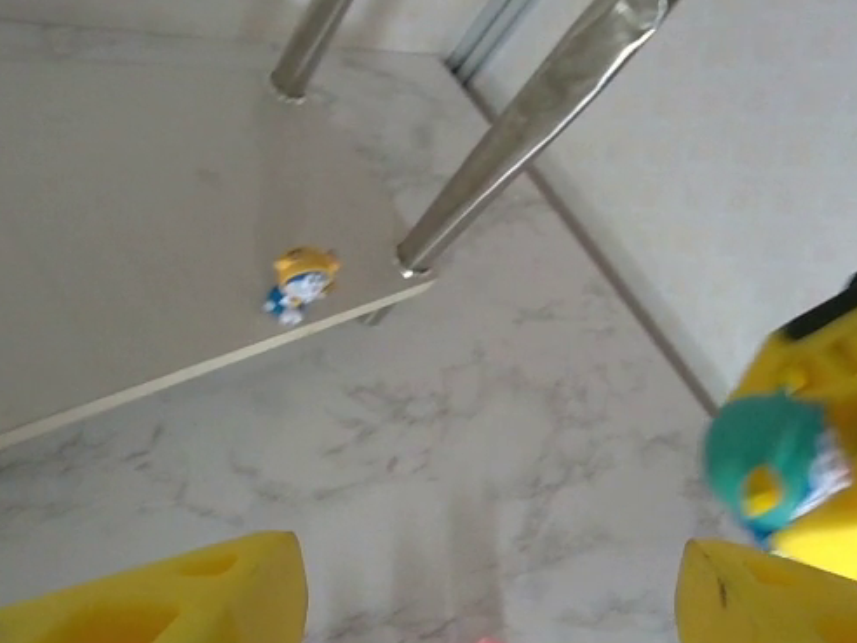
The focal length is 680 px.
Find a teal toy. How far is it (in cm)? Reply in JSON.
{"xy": [774, 457], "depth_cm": 13.2}
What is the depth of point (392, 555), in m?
0.422
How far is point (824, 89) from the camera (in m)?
0.667
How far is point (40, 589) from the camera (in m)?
0.300
